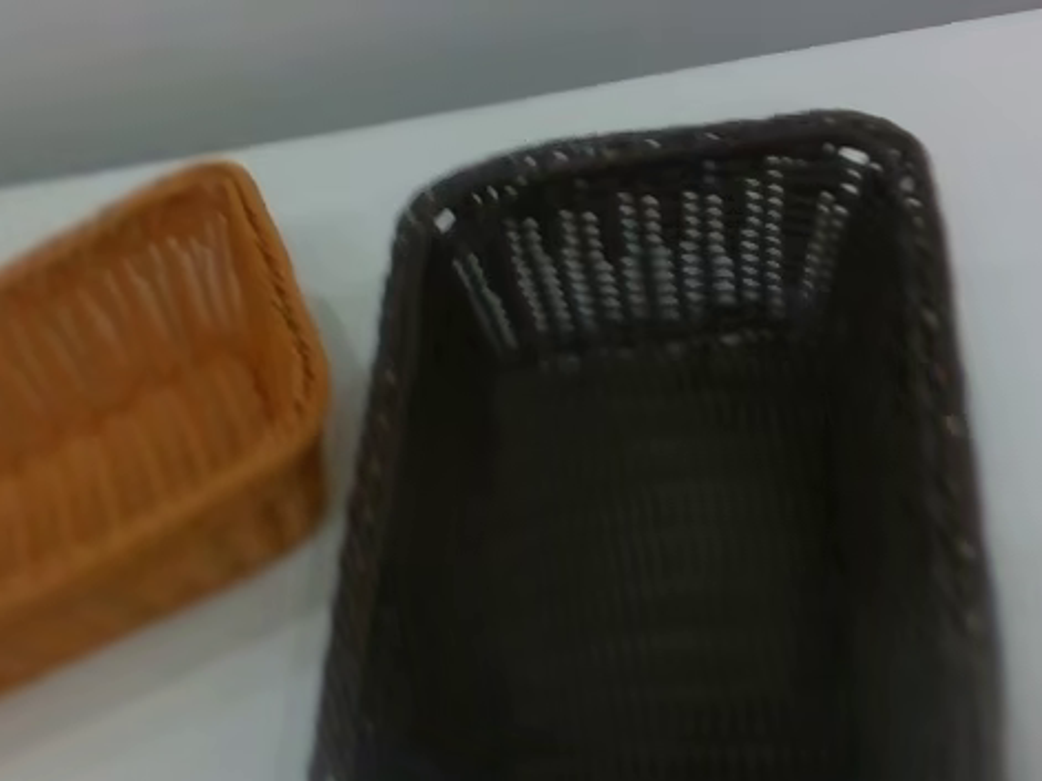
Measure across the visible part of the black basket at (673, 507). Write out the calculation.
Physical span ≈ 19.9 cm
Edges: (348, 526), (978, 510)
Apparent span = √((978 − 348)² + (526 − 510)²) = 630 px
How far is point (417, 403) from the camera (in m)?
0.506
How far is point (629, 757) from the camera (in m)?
0.490
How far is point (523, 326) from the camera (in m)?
0.593
